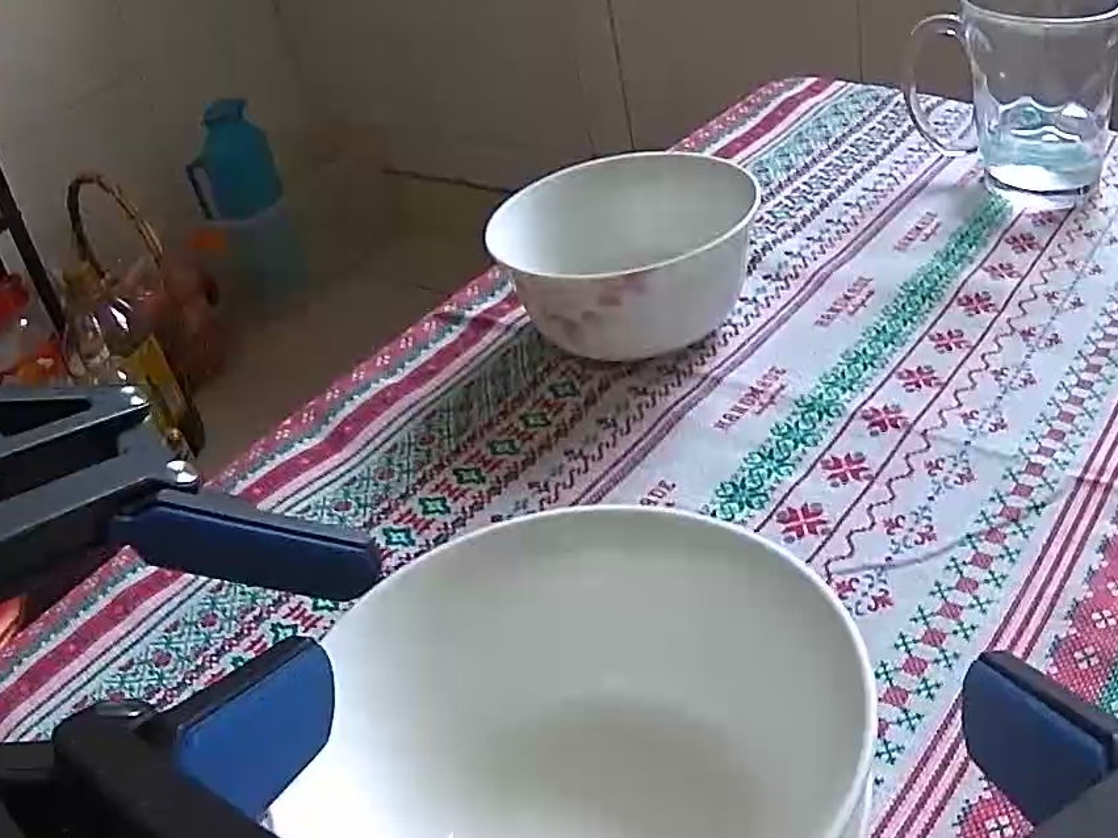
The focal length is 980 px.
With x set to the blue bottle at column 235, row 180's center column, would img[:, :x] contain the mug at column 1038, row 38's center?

no

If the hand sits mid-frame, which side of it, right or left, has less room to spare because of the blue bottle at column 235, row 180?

left

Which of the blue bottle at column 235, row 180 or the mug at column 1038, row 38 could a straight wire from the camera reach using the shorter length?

the mug

